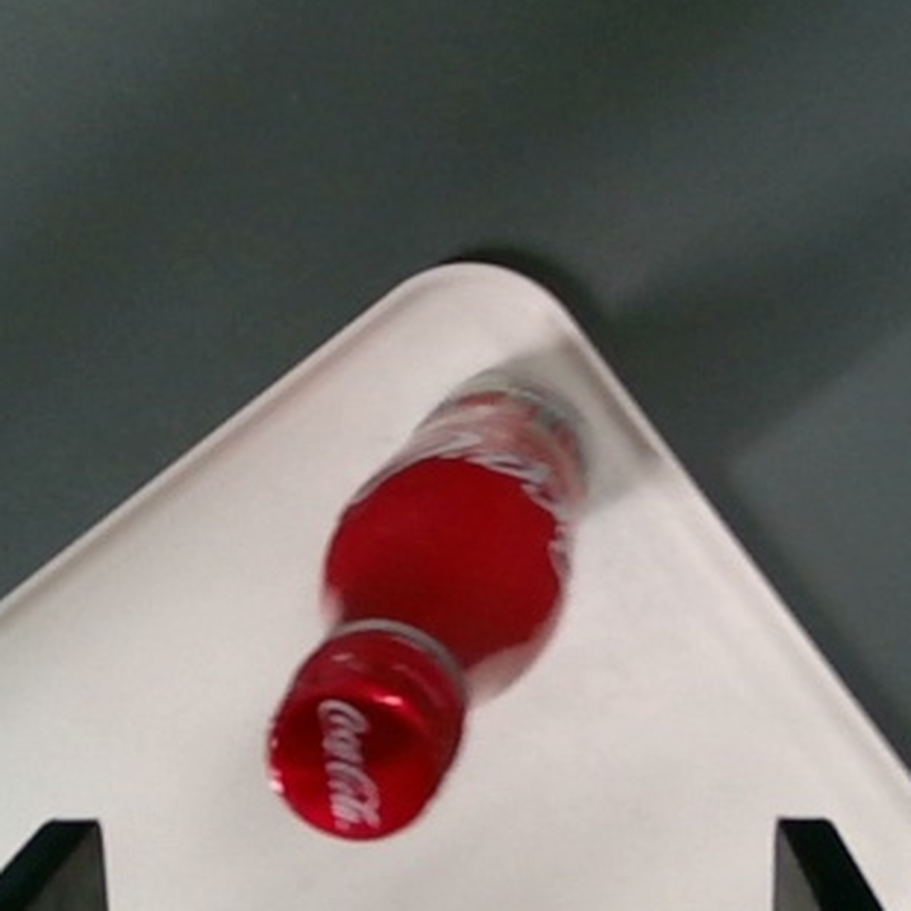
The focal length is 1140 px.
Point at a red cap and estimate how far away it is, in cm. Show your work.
Location: (371, 718)
Endpoints: (315, 827), (420, 632)
Apparent size = √((420 − 315)² + (827 − 632)²) = 221 px
Physical size ≈ 3.5 cm
Depth = focal length × physical size / apparent size = 1140 × 3.5 / 221 = 18.1 cm
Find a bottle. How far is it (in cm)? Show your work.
Location: (448, 553)
Endpoints: (325, 575), (543, 645)
Apparent size = √((543 − 325)² + (645 − 575)²) = 229 px
Physical size ≈ 4.6 cm
Depth = focal length × physical size / apparent size = 1140 × 4.6 / 229 = 22.9 cm
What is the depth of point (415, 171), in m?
0.318
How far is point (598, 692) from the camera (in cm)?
34.6
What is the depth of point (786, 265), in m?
0.313
